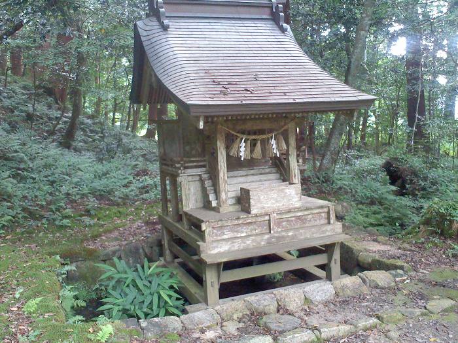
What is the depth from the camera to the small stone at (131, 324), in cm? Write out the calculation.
Opposite edges: (122, 323), (139, 323)
Physical size across the view: about 22.1 cm
Size in the image = 139 - 122 = 17 px
Focal length: about 380 px
Distance = focal length * physical size / size in the image = 380 * 22.1 / 17 = 494.0 cm
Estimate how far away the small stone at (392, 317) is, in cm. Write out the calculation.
Opposite edges: (378, 318), (403, 315)
Physical size across the view: about 35.0 cm
Size in the image = sqrt((403 - 378)^2 + (318 - 315)^2) = 25 px
Distance = focal length * physical size / size in the image = 380 * 35.0 / 25 = 532.0 cm
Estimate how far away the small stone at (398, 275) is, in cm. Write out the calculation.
Opposite edges: (387, 271), (408, 278)
Physical size across the view: about 36.8 cm
Size in the image = sqrt((408 - 387)^2 + (278 - 271)^2) = 22 px
Distance = focal length * physical size / size in the image = 380 * 36.8 / 22 = 635.6 cm
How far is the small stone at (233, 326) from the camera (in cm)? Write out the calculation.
Opposite edges: (221, 324), (242, 324)
Physical size across the view: about 29.2 cm
Size in the image = 242 - 221 = 21 px
Distance = focal length * physical size / size in the image = 380 * 29.2 / 21 = 528.4 cm
